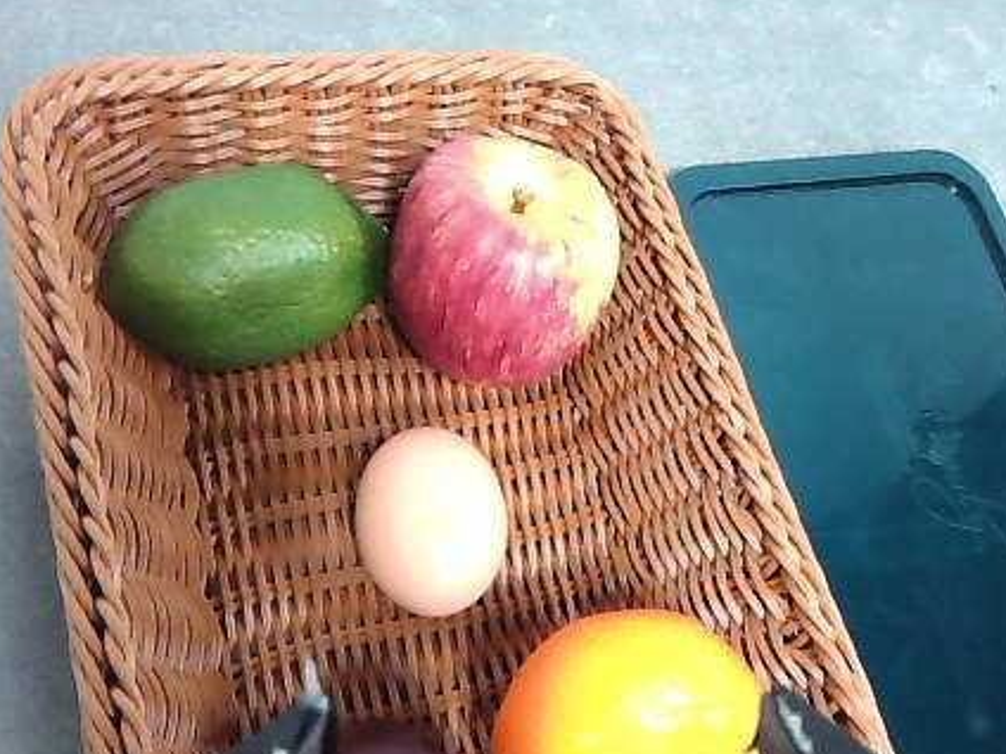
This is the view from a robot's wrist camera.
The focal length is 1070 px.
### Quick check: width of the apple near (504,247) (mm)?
67 mm

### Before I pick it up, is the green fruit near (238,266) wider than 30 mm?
Yes

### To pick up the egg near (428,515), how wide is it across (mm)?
43 mm

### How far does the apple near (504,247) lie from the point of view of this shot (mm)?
311 mm

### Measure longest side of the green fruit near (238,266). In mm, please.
83 mm

